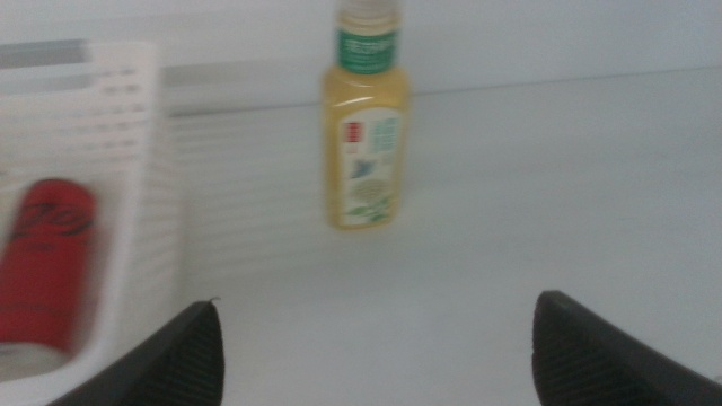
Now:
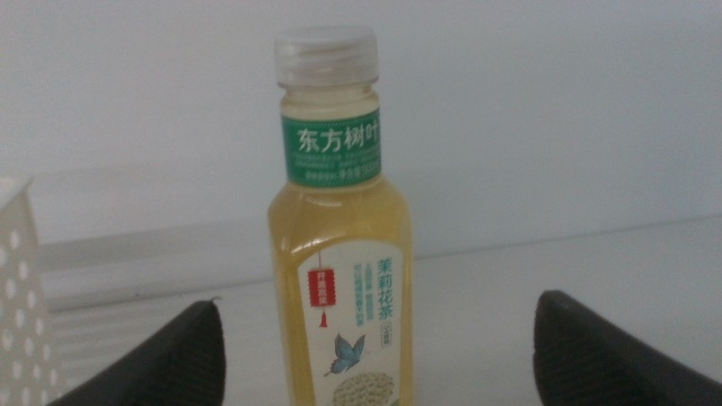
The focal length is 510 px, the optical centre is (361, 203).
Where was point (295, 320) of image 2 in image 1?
[335, 148]
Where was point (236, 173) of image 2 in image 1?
[278, 25]
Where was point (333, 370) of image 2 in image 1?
[353, 176]
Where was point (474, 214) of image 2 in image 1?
[457, 66]
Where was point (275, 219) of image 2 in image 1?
[327, 88]
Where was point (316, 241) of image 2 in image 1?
[352, 106]
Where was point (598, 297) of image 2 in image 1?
[533, 136]
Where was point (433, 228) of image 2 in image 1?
[424, 75]
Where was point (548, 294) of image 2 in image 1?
on the gripper
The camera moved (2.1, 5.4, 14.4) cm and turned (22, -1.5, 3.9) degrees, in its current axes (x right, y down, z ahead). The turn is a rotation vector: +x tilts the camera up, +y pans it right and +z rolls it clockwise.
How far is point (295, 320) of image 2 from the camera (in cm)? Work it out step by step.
Match in image 1: (335, 148)
Lens distortion: small
Without the rotation = (335, 148) rotated by (-22, 1.5, -3.9) degrees = (351, 349)
Parallax in x = 351 − 295 = 56 px
Pixels from centre = 351 − 361 = -10 px
Depth = (focal length × move right − pixels from centre × move ahead) ÷ parallax = (510 × 2.1 − (-10) × 14.4) ÷ 56 = (1071 − (-144)) ÷ 56 = 1215 ÷ 56 = 21.7 cm
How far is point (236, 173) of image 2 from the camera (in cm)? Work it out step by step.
Match in image 1: (278, 25)
Lens distortion: small
Without the rotation = (278, 25) rotated by (-22, 1.5, -3.9) degrees = (291, 233)
Parallax in y = 233 − 173 = 60 px
Pixels from centre = 233 − 203 = 30 px
Depth = (focal length × move down − pixels from centre × move ahead) ÷ parallax = (510 × 5.4 − 30 × 14.4) ÷ 60 = (2754 − 432) ÷ 60 = 2322 ÷ 60 = 38.7 cm
